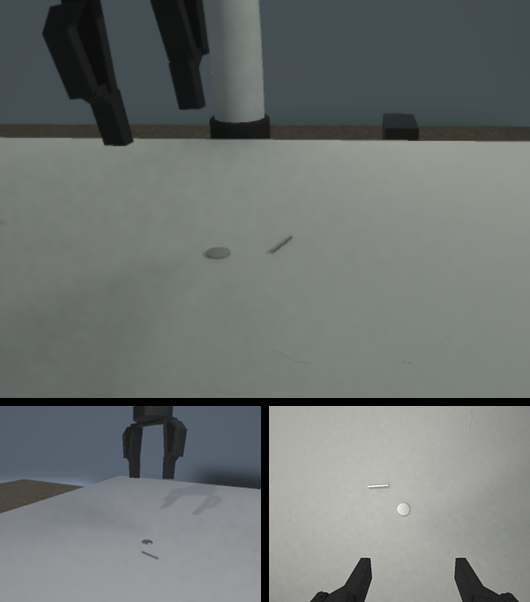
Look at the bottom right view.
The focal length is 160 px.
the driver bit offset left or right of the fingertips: left: 2 in
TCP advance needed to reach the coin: 5 in
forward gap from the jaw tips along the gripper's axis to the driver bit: 5 in
